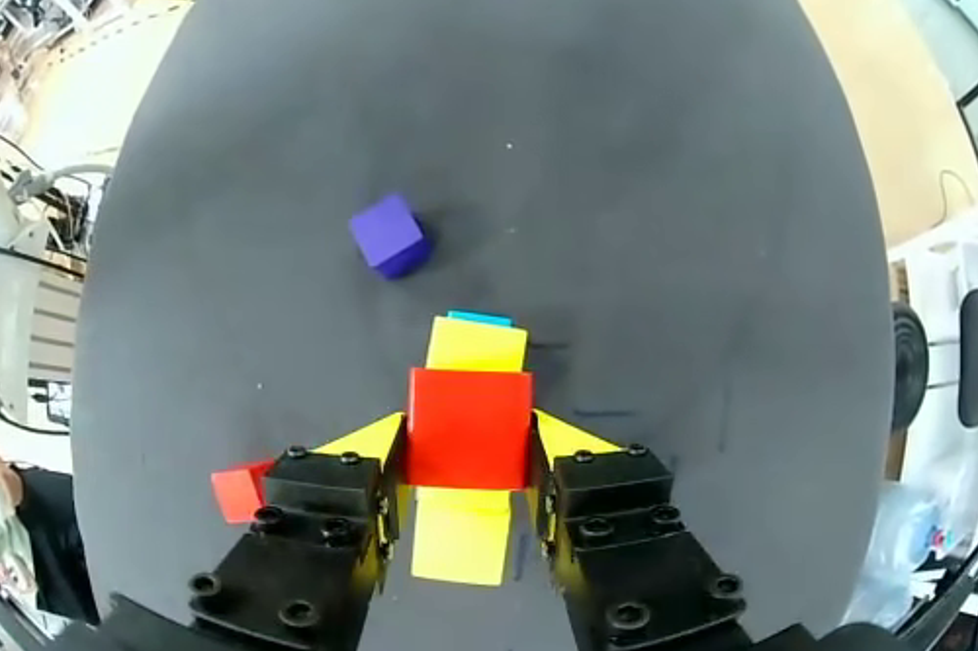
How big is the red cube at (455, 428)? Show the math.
Physical size ~ 3.1 cm
Endpoints: (406, 426), (530, 432)
Apparent size = sqrt((530 - 406)**2 + (432 - 426)**2) = 124 px
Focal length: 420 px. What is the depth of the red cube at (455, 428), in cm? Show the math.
Distance from the camera = focal length * physical size / apparent size = 420 * 3.1 / 124 = 10.5 cm
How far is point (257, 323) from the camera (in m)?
0.22
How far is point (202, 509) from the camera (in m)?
0.19
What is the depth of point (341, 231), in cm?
23.4
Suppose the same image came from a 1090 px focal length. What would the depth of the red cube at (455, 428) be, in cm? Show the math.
Distance from the camera = focal length * physical size / apparent size = 1090 * 3.1 / 124 = 27.2 cm
